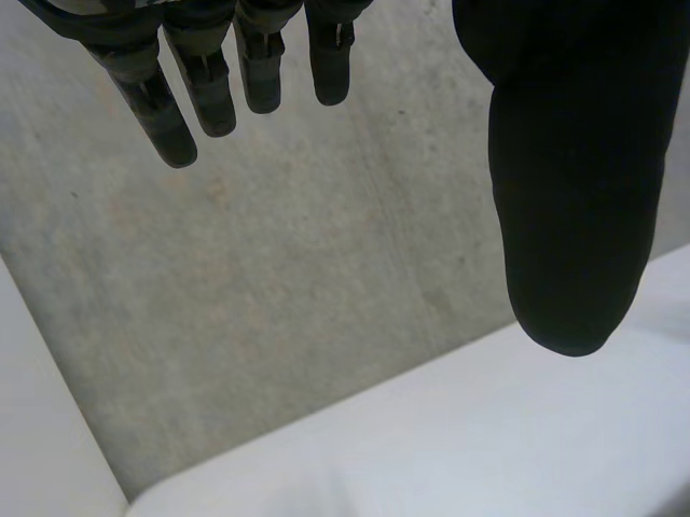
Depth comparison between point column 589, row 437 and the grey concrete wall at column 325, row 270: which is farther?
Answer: The grey concrete wall at column 325, row 270.
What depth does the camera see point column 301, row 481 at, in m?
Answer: Roughly 0.56 meters.
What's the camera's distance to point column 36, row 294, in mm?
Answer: Roughly 627 millimeters.
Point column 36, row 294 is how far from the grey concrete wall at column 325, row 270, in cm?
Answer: Roughly 44 centimeters.
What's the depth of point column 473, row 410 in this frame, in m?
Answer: Roughly 0.57 meters.
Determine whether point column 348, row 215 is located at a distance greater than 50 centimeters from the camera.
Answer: Yes.
